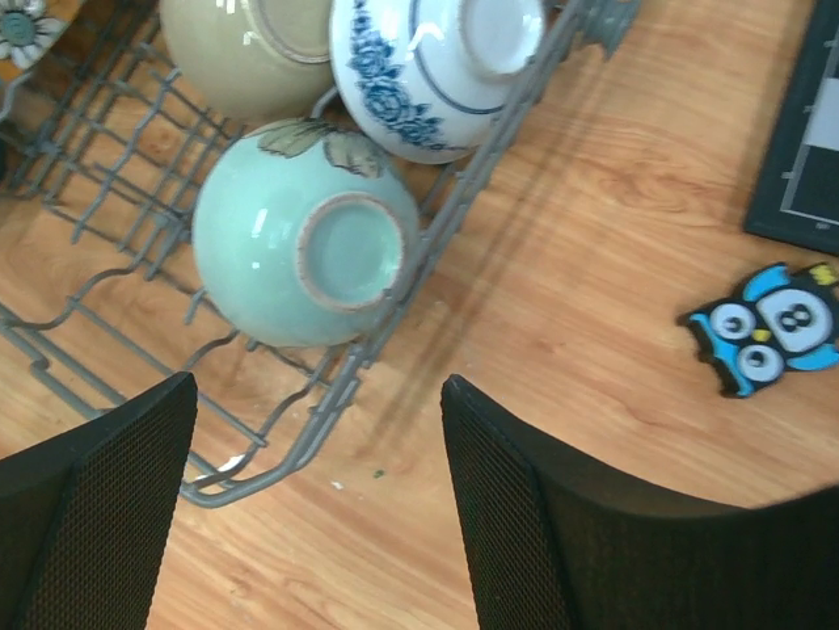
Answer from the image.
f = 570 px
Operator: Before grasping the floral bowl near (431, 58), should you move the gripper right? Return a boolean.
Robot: true
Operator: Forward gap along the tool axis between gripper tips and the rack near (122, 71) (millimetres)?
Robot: ~296 millimetres
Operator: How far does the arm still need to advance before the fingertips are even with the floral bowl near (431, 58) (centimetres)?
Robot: ~16.6 centimetres
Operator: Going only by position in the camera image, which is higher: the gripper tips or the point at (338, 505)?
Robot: the gripper tips
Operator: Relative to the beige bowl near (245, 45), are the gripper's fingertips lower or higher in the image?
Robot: lower
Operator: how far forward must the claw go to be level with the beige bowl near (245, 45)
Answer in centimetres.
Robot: ~19.2 centimetres
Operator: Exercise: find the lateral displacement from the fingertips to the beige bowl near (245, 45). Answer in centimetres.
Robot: left by 4.0 centimetres
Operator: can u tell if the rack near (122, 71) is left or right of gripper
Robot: left
